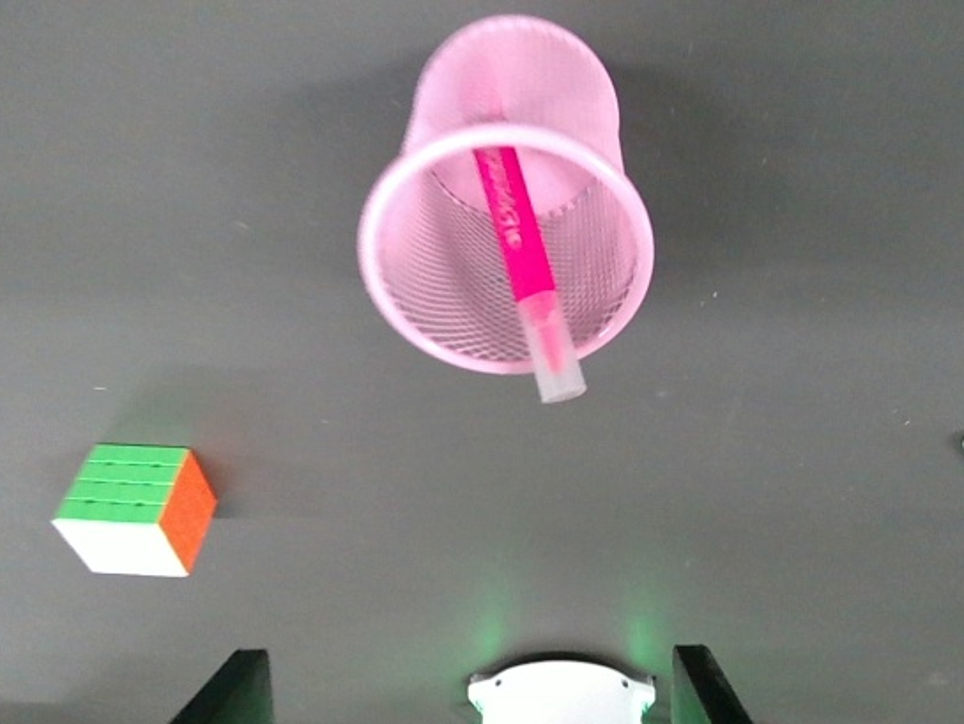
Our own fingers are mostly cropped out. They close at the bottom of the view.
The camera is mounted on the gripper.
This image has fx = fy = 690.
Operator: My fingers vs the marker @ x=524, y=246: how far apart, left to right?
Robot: Roughly 1.2 centimeters to the right for the marker @ x=524, y=246.
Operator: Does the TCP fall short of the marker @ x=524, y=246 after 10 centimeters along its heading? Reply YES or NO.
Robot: NO
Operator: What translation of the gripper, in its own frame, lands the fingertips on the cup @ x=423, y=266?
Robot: In the gripper's frame, the offset from the fingertips to the cup @ x=423, y=266 is 2.5 centimeters to the left, 11.6 centimeters up and 10.2 centimeters forward.
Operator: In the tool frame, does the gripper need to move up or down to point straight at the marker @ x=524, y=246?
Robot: For pointing at the marker @ x=524, y=246, the required vertical shift in the gripper's own frame is up.
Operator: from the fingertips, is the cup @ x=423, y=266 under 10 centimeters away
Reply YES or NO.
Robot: NO
